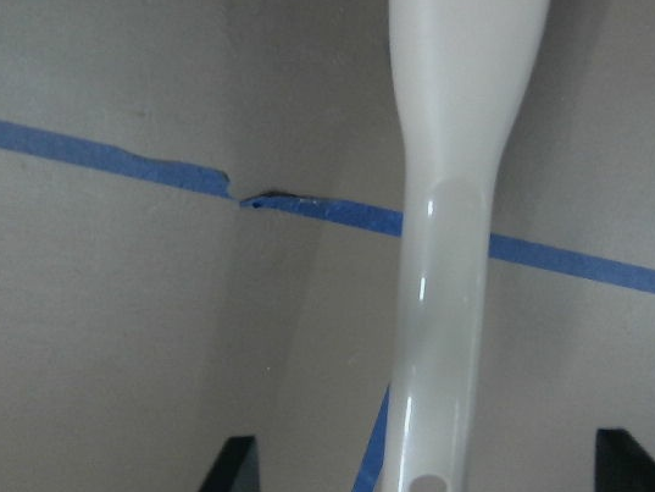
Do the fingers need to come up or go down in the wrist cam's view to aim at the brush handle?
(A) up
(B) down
A
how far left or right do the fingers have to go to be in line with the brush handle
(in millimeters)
right: 8 millimetres
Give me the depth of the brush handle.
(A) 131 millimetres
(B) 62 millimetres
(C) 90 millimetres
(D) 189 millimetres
A
